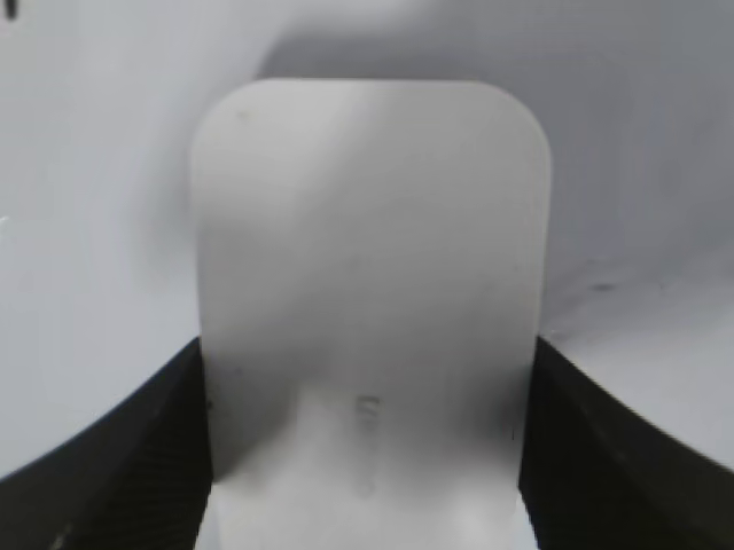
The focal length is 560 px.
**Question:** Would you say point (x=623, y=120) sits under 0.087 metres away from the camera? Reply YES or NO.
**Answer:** NO

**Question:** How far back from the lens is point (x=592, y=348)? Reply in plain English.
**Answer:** Roughly 0.146 metres.

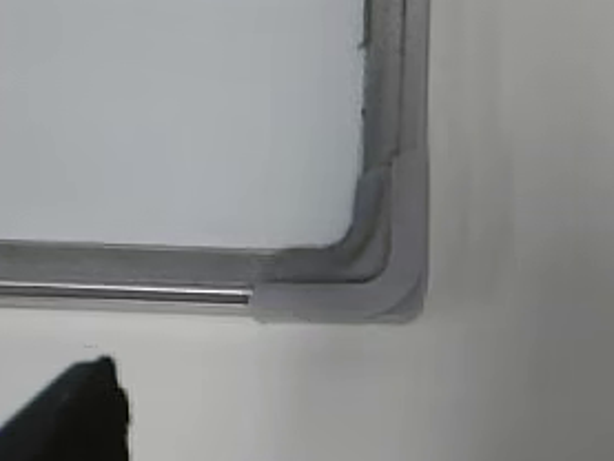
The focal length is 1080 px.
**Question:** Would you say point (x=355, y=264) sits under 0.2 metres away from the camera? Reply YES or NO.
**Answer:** NO

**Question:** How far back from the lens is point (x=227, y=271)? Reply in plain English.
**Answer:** Roughly 0.306 metres.

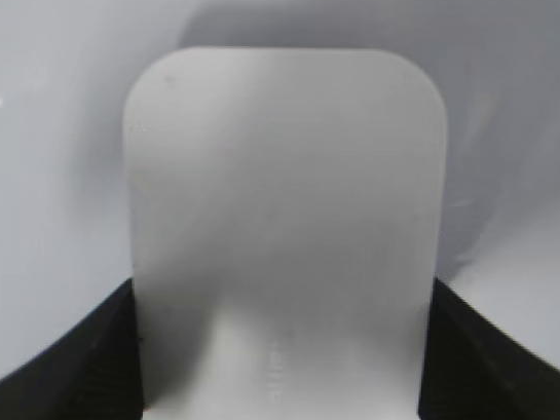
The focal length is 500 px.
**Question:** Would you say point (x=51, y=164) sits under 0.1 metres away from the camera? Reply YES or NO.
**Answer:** NO

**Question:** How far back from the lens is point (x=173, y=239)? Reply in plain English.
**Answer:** Roughly 0.100 metres.

